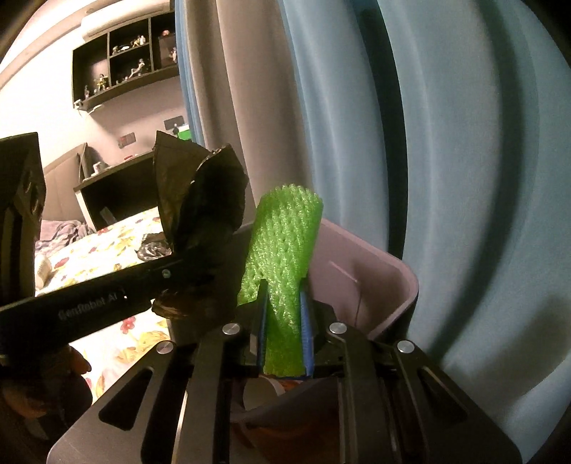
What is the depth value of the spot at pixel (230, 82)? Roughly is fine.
31 centimetres

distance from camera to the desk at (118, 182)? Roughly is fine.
129 centimetres

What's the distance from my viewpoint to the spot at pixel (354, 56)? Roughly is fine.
16 centimetres

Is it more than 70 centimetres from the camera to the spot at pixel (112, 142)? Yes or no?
yes

